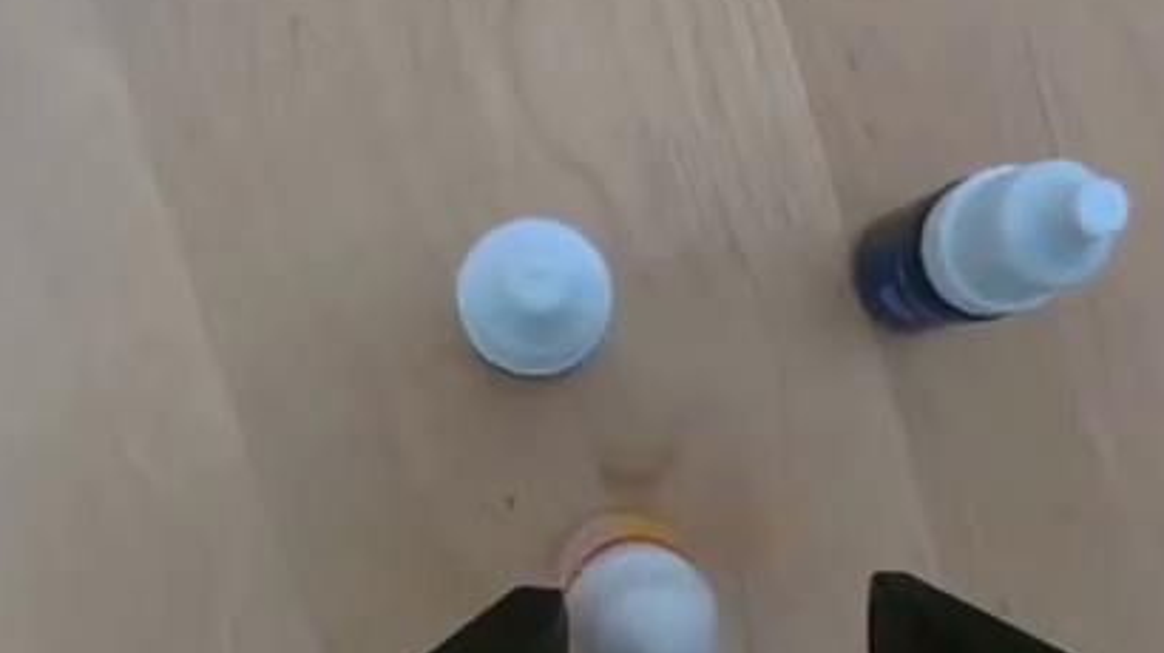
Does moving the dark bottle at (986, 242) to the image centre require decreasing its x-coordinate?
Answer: Yes
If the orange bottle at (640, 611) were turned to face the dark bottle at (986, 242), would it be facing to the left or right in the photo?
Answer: Right
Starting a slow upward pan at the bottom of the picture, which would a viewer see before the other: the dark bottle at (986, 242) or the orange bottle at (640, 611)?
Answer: The orange bottle
